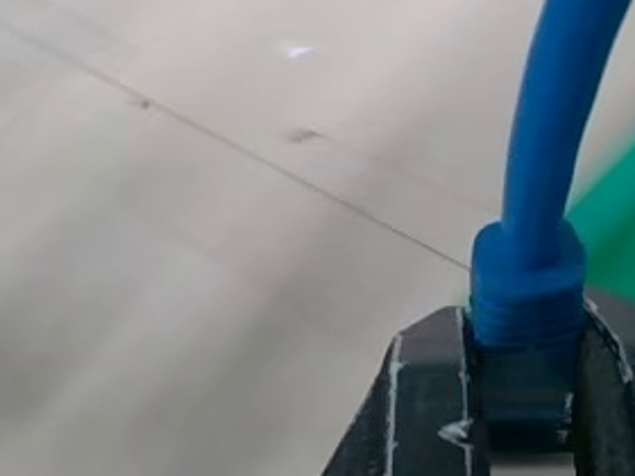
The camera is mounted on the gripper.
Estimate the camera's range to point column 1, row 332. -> 12.9 inches.
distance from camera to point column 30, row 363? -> 12.3 inches.
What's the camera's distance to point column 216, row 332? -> 11.5 inches.
